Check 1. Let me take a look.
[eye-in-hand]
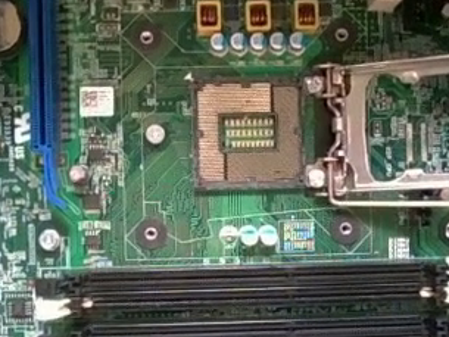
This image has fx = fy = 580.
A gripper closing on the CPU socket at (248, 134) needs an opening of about 0.04 m.
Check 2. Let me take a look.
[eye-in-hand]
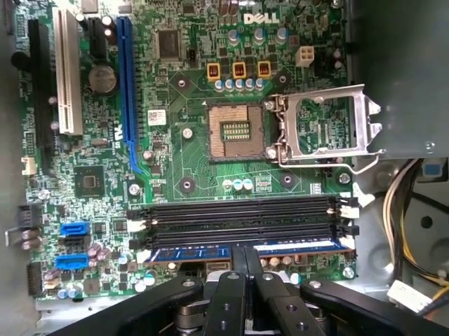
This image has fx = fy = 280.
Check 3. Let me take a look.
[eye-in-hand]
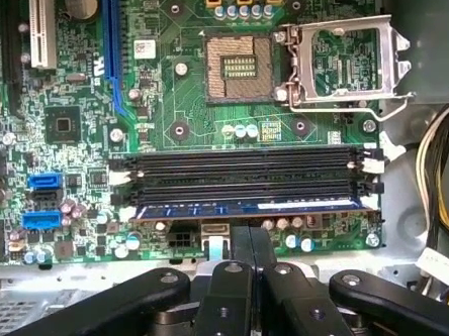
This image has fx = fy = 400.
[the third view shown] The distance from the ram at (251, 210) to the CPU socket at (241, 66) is 0.09 m.
